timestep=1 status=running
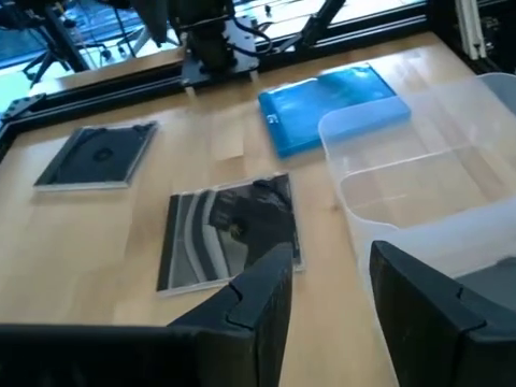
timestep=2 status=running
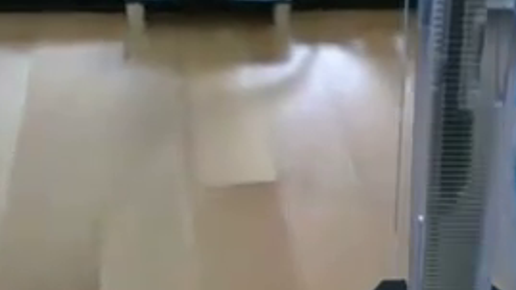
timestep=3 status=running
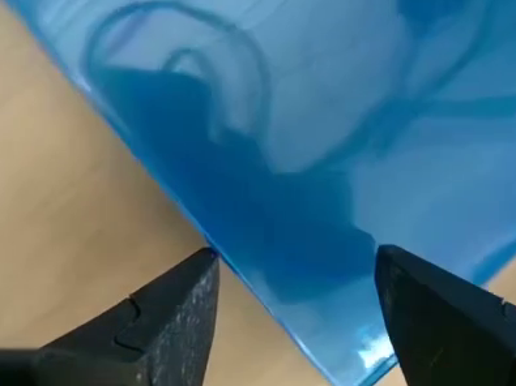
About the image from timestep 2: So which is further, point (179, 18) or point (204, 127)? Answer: From the camera's viewpoint, the farther of point (179, 18) and point (204, 127) is point (179, 18).
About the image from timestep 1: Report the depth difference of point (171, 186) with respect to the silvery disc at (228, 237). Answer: The range offset of point (171, 186) beyond the silvery disc at (228, 237) is 0.076m.
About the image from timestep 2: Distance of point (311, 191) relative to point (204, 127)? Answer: In the real scene, point (204, 127) and point (311, 191) are separated by 0.082m, point to point.
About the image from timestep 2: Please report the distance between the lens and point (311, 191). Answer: The distance between the lens and point (311, 191) is 0.352m.
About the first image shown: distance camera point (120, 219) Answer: The picture puts point (120, 219) at a depth of 0.427m.
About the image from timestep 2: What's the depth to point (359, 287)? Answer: Point (359, 287) lies at roughly 0.301m from the camera.
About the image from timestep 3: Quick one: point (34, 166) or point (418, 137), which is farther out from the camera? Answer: Of the two, point (418, 137) and point (34, 166), the farther is point (418, 137).
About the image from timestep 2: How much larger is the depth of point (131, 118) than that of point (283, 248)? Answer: The depth gap between point (283, 248) and the farther point (131, 118) is 0.077m.
